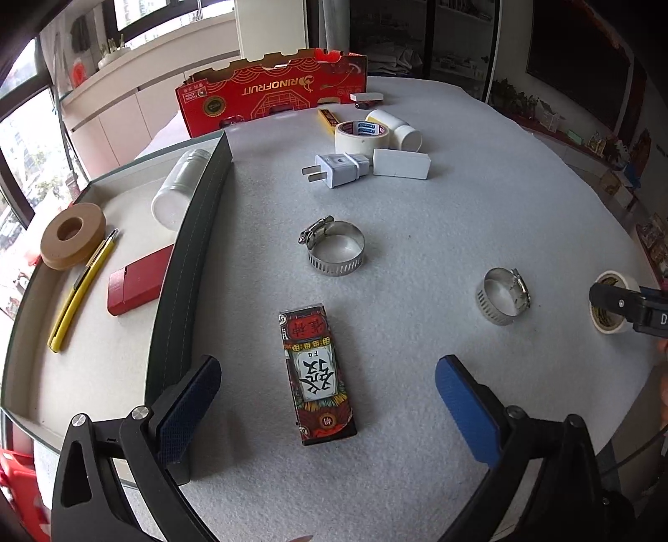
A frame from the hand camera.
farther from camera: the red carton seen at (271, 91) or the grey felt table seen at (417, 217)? That's the red carton.
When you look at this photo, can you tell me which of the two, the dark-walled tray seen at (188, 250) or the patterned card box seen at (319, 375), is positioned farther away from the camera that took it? Probably the dark-walled tray.
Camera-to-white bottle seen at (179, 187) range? The white bottle seen at (179, 187) sits about 14.7 centimeters away.
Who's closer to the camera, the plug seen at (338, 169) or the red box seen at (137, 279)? Pretty sure it's the red box.
